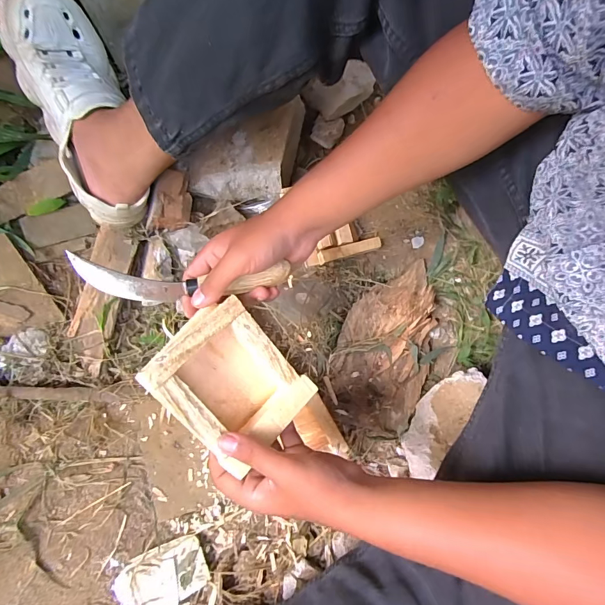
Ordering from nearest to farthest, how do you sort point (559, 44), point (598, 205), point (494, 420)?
point (559, 44)
point (598, 205)
point (494, 420)

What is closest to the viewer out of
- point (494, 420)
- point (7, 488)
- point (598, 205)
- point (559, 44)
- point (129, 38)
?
point (559, 44)

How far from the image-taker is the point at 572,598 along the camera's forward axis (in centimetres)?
23.6

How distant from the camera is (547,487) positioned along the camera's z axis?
279 mm

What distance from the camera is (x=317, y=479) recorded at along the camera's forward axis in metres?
0.307

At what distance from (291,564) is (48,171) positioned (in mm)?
665

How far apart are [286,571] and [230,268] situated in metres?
0.431

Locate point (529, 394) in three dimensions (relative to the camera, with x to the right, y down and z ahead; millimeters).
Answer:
(205, 83, 337)

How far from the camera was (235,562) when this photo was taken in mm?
512

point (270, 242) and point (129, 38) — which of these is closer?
point (270, 242)

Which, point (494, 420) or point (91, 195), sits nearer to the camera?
point (494, 420)

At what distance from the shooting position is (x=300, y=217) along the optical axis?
13.47 inches

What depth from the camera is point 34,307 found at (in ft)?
1.907

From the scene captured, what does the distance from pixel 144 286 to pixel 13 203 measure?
0.387 meters

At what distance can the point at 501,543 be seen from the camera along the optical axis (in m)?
0.261

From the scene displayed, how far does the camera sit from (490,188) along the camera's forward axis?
38.7 centimetres

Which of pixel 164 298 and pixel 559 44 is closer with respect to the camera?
pixel 559 44

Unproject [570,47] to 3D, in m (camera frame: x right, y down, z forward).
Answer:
(0.164, -0.157, 0.229)

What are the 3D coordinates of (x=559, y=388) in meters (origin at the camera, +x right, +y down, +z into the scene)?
(0.224, 0.075, 0.326)

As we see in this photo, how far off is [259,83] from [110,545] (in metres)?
0.598

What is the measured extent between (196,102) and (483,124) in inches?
11.01

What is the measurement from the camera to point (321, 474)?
1.018ft

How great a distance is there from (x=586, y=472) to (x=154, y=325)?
1.771ft
